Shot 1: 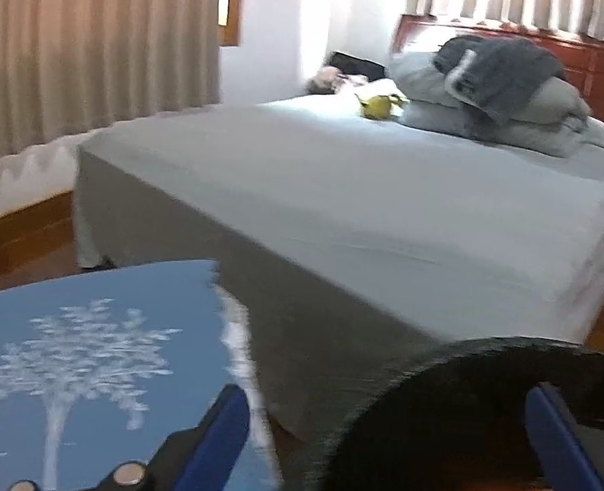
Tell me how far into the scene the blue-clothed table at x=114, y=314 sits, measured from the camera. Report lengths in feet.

1.3 feet

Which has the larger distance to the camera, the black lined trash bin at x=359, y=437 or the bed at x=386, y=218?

the bed

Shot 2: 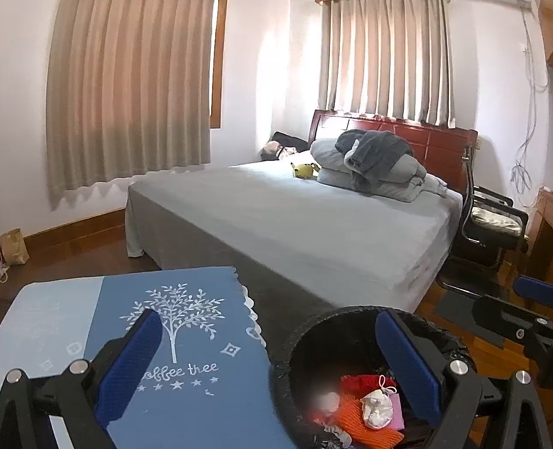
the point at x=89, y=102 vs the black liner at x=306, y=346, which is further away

the point at x=89, y=102

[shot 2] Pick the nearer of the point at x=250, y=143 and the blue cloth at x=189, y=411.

the blue cloth at x=189, y=411

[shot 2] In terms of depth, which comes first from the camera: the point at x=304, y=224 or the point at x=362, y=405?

the point at x=362, y=405

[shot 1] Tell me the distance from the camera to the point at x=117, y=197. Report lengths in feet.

4.0 feet

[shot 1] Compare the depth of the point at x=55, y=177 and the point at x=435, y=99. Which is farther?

the point at x=55, y=177

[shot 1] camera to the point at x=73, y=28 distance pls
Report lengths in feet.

5.3 feet

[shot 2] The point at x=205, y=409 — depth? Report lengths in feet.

0.9 feet

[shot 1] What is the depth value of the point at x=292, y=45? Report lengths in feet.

8.8 feet

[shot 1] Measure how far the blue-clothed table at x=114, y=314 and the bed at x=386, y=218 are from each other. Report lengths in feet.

1.5 feet

